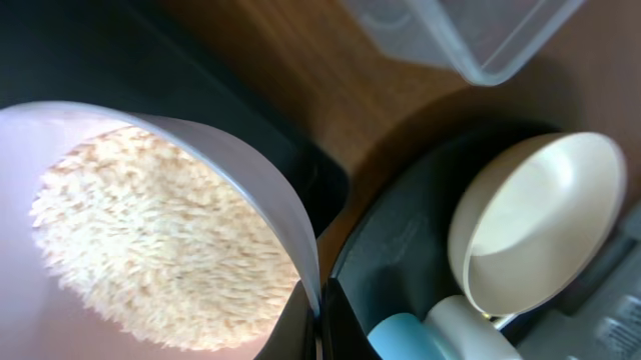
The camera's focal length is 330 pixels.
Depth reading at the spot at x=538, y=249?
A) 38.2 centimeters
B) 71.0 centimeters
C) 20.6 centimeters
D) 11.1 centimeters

A

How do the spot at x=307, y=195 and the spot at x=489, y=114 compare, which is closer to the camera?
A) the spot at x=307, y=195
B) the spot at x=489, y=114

A

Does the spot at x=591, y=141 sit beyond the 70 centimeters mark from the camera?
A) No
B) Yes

A

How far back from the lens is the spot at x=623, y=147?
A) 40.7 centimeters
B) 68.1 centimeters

A

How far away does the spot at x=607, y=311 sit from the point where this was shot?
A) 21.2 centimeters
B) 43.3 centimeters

B

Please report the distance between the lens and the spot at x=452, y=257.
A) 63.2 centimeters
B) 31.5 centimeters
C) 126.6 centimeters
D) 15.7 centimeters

B

